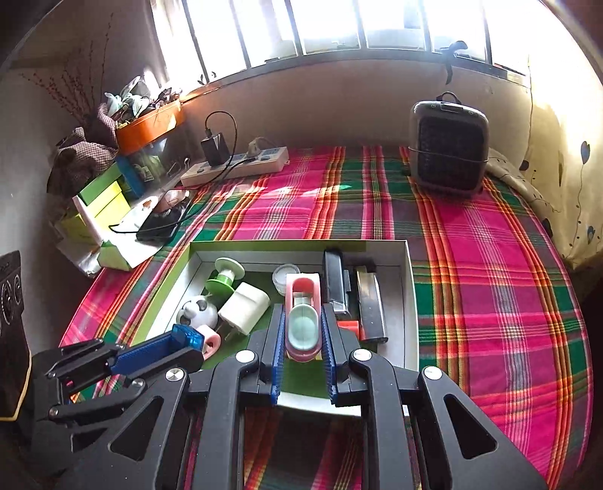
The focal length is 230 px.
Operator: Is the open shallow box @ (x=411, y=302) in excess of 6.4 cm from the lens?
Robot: Yes.
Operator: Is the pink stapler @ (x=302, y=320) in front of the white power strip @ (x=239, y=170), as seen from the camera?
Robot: Yes.
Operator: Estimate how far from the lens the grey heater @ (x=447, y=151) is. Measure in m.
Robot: ~0.240 m.
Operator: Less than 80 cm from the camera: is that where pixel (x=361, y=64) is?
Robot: Yes.
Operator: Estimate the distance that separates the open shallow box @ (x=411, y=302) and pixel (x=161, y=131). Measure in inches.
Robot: ~25.9 in.
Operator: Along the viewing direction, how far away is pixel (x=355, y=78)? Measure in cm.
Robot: ~37.1 cm.
